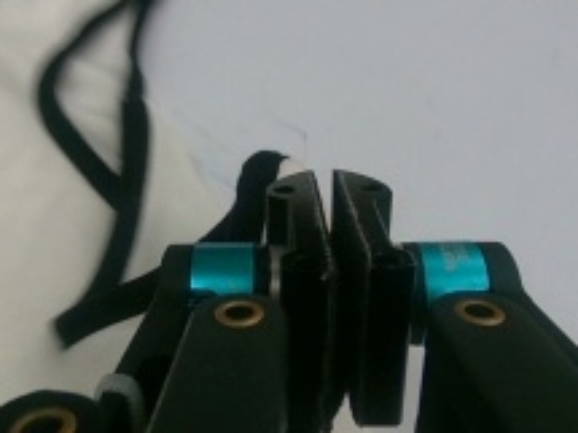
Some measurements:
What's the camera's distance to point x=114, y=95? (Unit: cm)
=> 22.2 centimetres
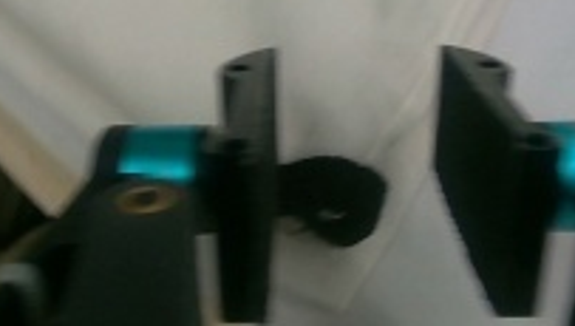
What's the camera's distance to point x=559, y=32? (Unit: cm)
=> 14.7 centimetres
